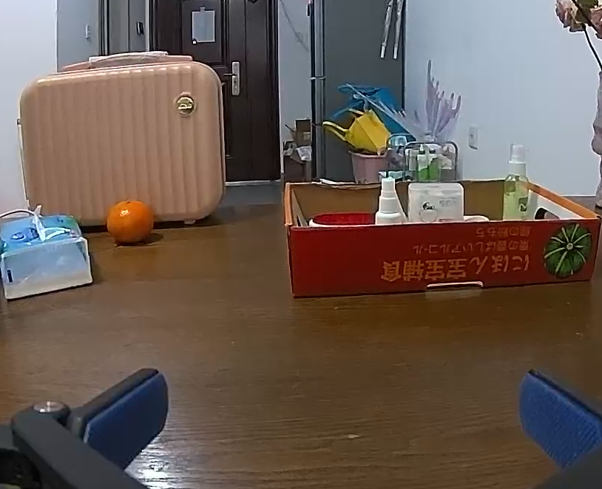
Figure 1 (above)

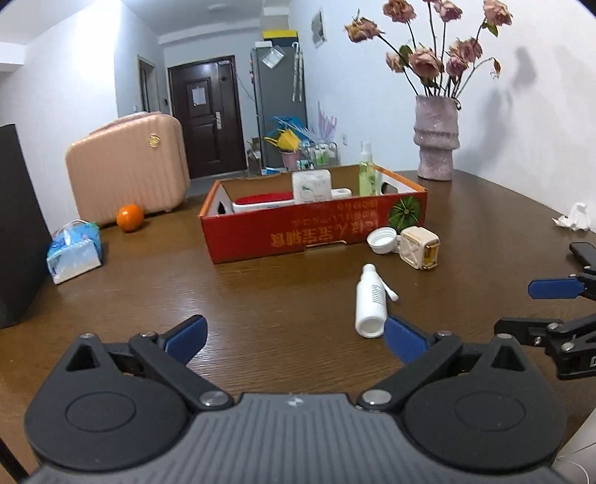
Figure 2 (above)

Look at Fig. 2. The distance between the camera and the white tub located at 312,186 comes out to 43.9 cm.
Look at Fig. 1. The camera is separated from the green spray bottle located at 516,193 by 63.9 cm.
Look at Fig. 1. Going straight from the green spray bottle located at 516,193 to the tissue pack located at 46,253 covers 54.6 cm.
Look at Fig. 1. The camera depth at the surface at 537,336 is 42.0 cm.
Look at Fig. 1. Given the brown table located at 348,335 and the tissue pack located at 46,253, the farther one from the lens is the tissue pack.
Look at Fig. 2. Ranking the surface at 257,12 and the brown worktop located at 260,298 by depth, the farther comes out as the surface at 257,12.
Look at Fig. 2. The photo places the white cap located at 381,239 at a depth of 35.3 cm.
